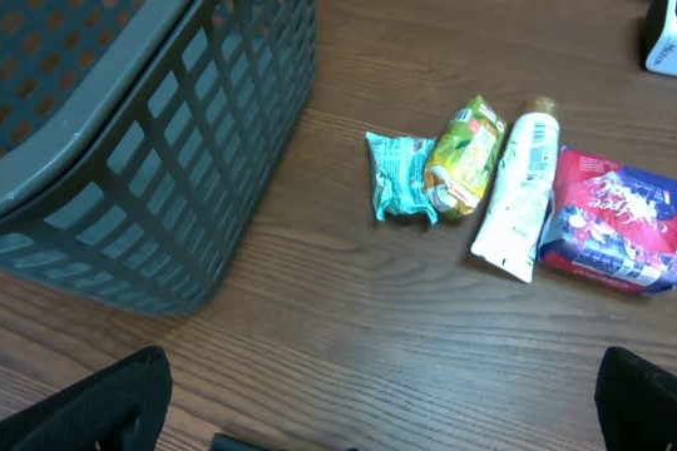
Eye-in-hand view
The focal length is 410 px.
Are the parallel jaws to the right of the teal packet? Answer yes or no. Answer: No
Which way, up or down in the image, would the white tube have to slide to end up at the teal packet? Answer: Up
Which lateral direction in the image, right or left, should the white tube be shifted to align with the gripper? Answer: Left
